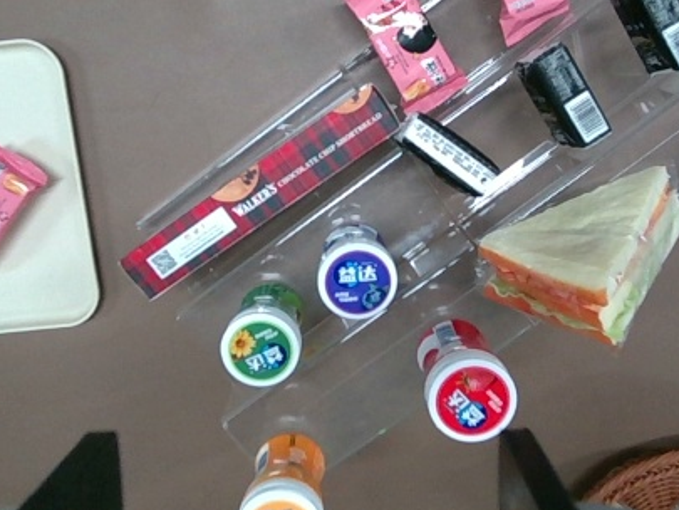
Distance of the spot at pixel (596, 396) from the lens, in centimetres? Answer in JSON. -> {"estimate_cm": 63.8}
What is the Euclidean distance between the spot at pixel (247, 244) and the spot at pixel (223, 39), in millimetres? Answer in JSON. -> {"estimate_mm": 185}
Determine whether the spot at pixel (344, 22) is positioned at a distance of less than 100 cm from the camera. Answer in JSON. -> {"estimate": true}
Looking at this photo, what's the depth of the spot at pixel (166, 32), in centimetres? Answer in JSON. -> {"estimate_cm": 57.0}
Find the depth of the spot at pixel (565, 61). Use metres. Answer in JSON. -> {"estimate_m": 0.437}
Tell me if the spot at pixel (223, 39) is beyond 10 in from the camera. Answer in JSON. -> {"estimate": true}
